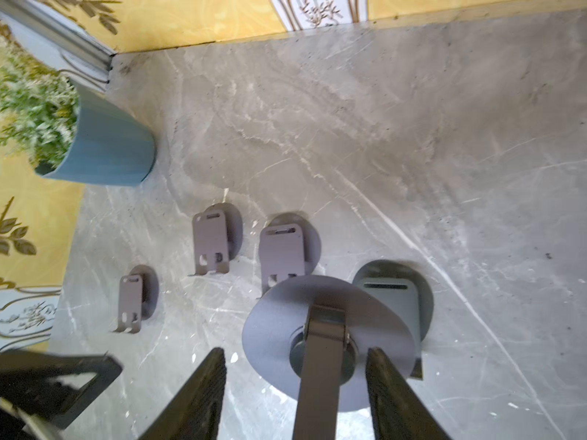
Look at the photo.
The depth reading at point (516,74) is 24.4 cm.
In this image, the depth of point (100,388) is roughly 17.1 cm.
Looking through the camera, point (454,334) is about 23.7 cm away.
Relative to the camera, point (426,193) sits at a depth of 26.1 cm.
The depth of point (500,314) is 22.6 cm.
